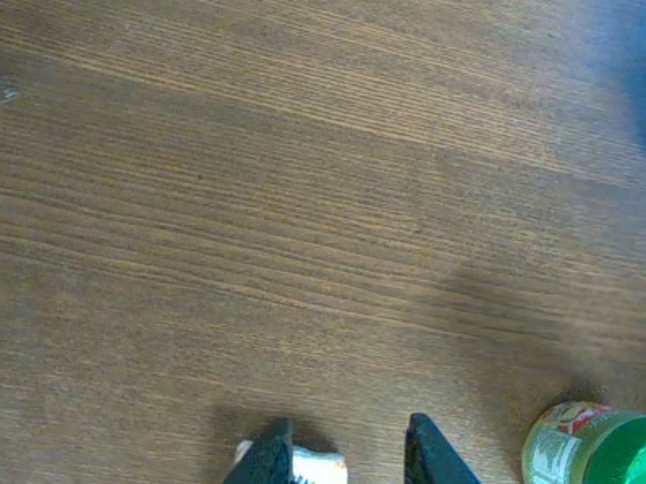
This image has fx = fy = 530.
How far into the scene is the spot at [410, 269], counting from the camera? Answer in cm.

28.6 centimeters

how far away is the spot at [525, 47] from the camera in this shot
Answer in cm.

31.7 centimeters

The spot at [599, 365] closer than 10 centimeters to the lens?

No

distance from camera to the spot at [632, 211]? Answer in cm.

30.5 centimeters

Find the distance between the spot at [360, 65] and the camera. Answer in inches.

12.0 inches

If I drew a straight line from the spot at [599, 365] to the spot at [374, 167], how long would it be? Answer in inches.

6.7 inches

